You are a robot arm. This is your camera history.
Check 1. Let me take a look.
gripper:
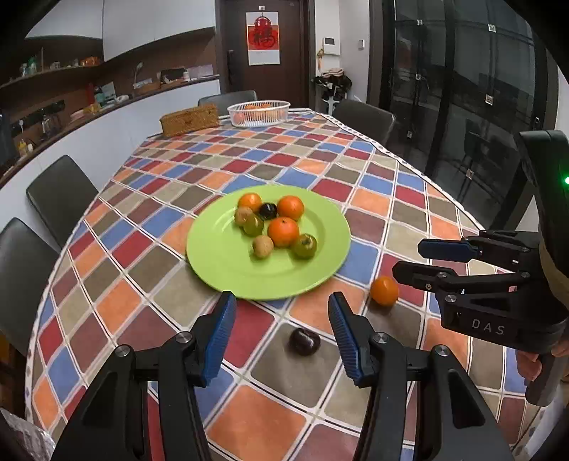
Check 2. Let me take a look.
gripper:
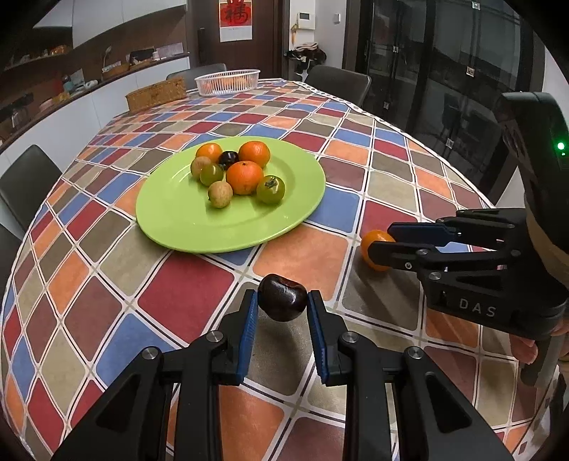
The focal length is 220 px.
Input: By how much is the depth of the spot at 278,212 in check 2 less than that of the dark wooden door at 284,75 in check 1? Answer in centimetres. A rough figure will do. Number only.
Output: 165
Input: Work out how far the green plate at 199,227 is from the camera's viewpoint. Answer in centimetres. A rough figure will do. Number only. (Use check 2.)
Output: 19
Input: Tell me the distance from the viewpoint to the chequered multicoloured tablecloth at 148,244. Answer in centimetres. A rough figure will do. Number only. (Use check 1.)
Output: 30
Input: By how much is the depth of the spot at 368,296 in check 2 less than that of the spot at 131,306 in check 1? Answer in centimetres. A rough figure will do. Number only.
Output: 6
